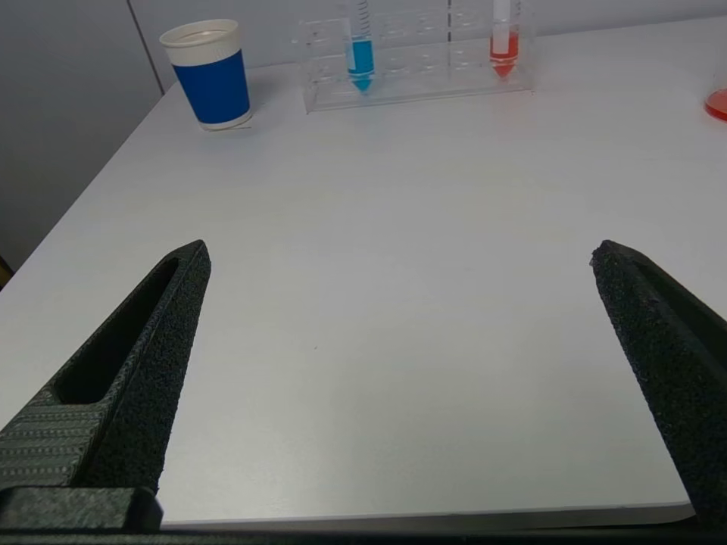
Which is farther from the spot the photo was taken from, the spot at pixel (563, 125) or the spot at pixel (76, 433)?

The spot at pixel (563, 125), I'd say.

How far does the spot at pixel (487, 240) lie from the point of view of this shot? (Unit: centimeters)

The spot at pixel (487, 240) sits about 33.0 cm away.

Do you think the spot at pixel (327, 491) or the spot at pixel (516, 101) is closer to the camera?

The spot at pixel (327, 491), by the look of it.

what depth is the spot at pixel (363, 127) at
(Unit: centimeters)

Depth: 48.0 cm.

